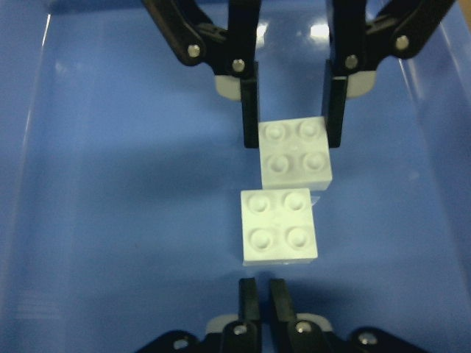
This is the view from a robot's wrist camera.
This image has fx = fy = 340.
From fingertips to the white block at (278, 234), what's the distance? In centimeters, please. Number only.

3.7

